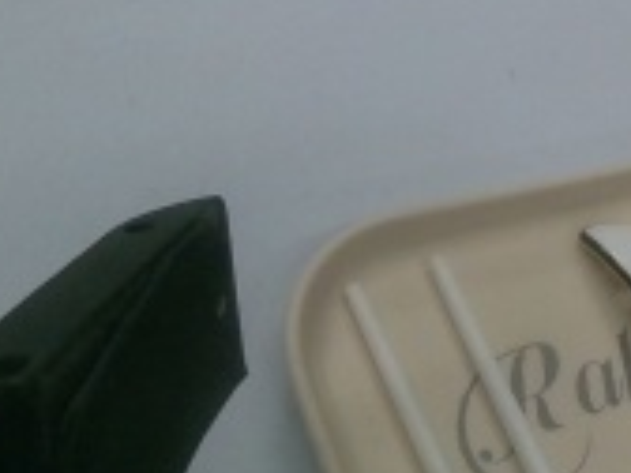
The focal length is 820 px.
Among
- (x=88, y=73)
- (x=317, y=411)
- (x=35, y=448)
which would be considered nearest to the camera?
(x=35, y=448)

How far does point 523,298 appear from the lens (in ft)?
0.624

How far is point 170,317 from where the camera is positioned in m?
0.085

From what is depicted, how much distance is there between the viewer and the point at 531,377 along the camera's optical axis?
0.581 feet

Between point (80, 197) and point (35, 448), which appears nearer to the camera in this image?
point (35, 448)

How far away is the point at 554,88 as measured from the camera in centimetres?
24.7

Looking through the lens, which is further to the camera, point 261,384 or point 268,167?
point 268,167

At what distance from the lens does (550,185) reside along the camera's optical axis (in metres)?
0.202

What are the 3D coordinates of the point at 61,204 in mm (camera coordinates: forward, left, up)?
(198, 55, 8)

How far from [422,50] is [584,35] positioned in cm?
6.2

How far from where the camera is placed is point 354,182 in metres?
0.212

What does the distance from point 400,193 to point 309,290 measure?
0.049 m

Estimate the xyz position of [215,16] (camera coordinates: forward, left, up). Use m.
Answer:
(0.247, 0.028, 0.065)

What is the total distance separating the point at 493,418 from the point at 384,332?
0.098 ft

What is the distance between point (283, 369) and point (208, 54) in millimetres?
102

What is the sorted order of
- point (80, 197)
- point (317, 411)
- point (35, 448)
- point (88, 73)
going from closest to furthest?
1. point (35, 448)
2. point (317, 411)
3. point (80, 197)
4. point (88, 73)

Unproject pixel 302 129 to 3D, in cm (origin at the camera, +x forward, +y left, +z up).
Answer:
(22.3, 0.3, 2.9)

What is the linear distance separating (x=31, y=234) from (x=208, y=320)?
11.2cm

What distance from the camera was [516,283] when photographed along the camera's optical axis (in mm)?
192

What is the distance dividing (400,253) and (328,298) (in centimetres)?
2.2

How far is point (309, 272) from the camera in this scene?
0.176 m

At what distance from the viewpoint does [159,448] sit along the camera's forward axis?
84 mm

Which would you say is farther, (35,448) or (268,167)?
(268,167)
